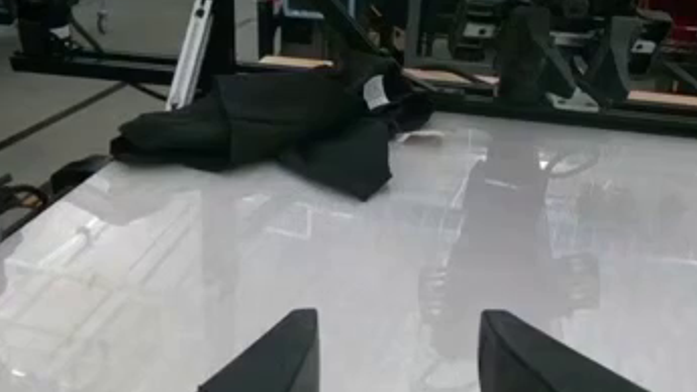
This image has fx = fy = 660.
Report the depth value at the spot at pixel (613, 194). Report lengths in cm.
59.9
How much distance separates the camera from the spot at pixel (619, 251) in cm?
50.4
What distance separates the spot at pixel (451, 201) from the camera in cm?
57.0
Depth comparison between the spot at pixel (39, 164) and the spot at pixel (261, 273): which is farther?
spot at pixel (39, 164)
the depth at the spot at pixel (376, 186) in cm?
57.8
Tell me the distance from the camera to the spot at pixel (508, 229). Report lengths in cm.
52.8
